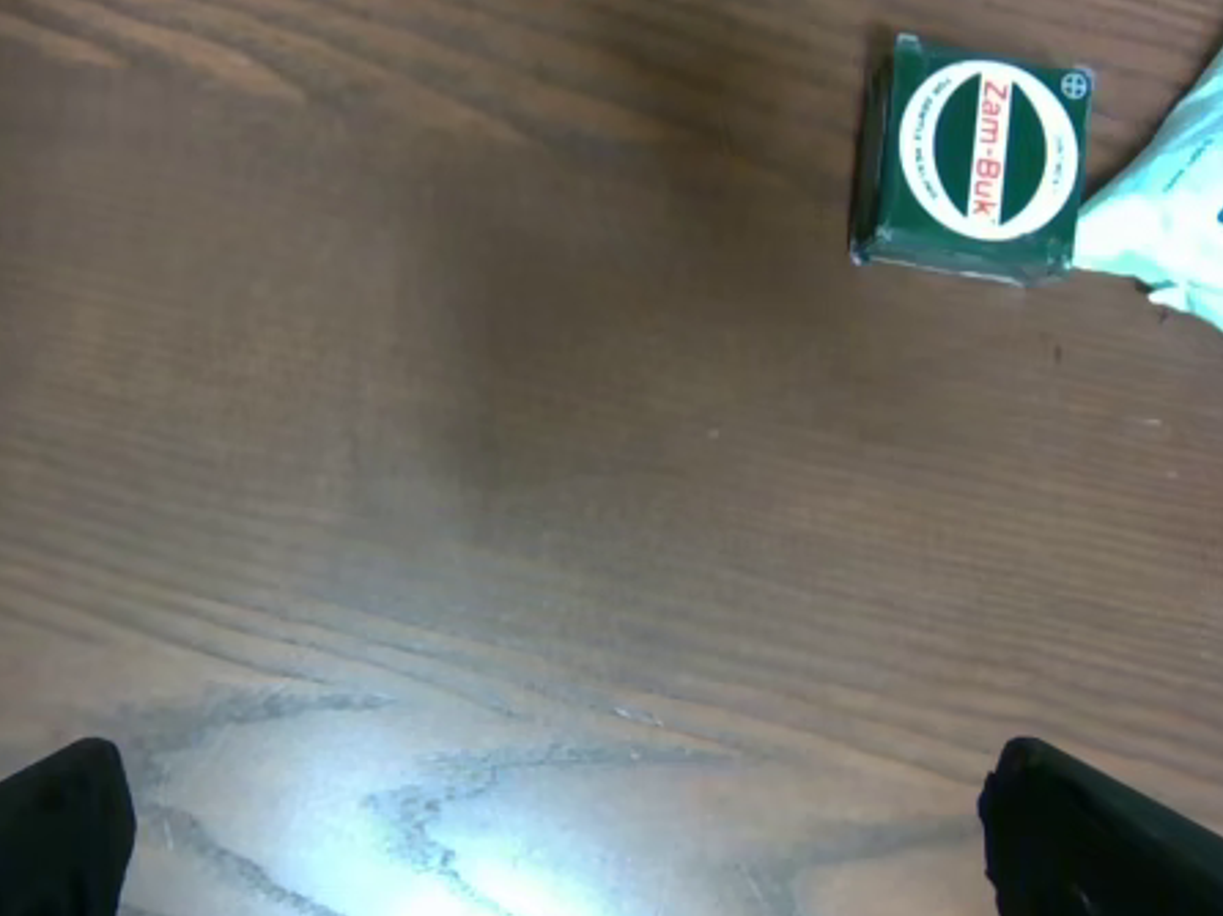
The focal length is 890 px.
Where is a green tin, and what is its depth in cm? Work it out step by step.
Location: (972, 143)
Endpoints: (957, 272), (986, 55)
Apparent size = sqrt((986 - 957)^2 + (272 - 55)^2) = 219 px
Physical size ≈ 6.5 cm
Distance from the camera = focal length * physical size / apparent size = 890 * 6.5 / 219 = 26.4 cm
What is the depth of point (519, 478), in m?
0.281
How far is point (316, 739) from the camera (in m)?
0.275
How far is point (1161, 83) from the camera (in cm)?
29.5
